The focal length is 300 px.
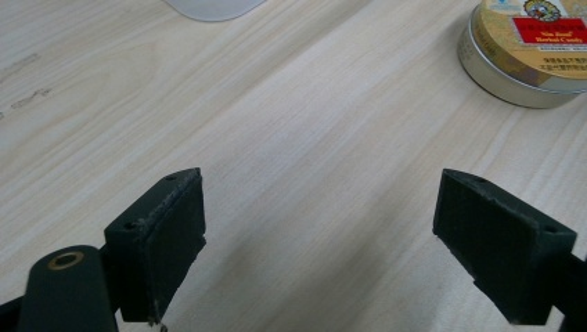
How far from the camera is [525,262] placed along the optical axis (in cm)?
6.5

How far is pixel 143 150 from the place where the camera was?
5.57 inches

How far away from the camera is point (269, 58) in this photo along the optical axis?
0.547 feet

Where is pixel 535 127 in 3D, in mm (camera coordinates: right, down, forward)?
(122, -19, 151)

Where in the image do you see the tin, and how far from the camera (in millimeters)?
(532, 47), 141 millimeters

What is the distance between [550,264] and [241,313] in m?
0.097

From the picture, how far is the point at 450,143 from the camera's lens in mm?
147

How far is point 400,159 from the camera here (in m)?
0.142

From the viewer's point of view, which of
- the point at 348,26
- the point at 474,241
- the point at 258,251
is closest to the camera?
the point at 474,241

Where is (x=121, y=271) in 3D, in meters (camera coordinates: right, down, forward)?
(-0.037, 0.022, 0.063)

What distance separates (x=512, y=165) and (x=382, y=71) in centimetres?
7.9

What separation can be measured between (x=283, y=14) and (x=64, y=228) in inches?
6.28

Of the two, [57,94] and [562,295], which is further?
[57,94]

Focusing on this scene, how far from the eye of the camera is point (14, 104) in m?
0.151

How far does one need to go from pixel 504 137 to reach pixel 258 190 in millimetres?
124

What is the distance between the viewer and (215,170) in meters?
0.138

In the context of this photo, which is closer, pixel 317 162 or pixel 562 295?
pixel 562 295

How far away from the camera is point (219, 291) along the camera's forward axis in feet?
0.384
